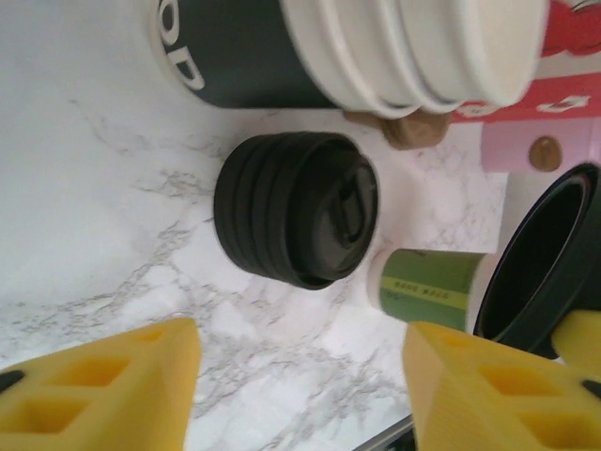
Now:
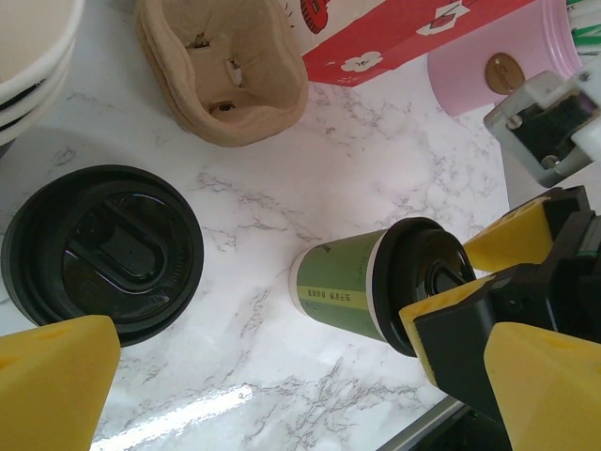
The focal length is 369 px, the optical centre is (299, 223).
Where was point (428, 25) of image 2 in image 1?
[550, 104]
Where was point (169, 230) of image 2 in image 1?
[369, 205]
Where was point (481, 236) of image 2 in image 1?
hidden
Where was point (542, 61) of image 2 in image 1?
[580, 155]
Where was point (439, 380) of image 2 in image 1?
moved
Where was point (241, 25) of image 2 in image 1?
hidden
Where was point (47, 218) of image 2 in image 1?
[319, 167]
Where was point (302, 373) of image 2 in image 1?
[354, 353]
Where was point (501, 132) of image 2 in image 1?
moved
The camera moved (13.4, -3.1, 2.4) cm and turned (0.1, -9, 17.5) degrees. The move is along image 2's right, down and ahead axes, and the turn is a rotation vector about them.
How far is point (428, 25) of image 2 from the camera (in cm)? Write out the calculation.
Same point in image 1: (550, 104)
Lens distortion: small
Corrected for the turn = (550, 104) rotated by (-0.1, 9, -17.5) degrees = (588, 2)
Parallax in x = 588 - 428 = 160 px
Pixels from centre = 588 - 299 = 289 px
Depth = (focal length × move right - pixels from centre × move ahead) / parallax = (369 × 13.4 - 289 × 2.4) / 160 = (4944.6 - 693.6) / 160 = 4251 / 160 = 26.6 cm
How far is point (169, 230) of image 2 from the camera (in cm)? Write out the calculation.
Same point in image 1: (369, 205)
Lens distortion: small
Corrected for the turn = (369, 205) rotated by (-0.1, 9, -17.5) degrees = (421, 175)
Parallax in x = 421 - 169 = 252 px
Pixels from centre = 421 - 299 = 122 px
Depth = (focal length × move right - pixels from centre × move ahead) / parallax = (369 × 13.4 - 122 × 2.4) / 252 = (4944.6 - 292.8) / 252 = 4651.8 / 252 = 18.5 cm
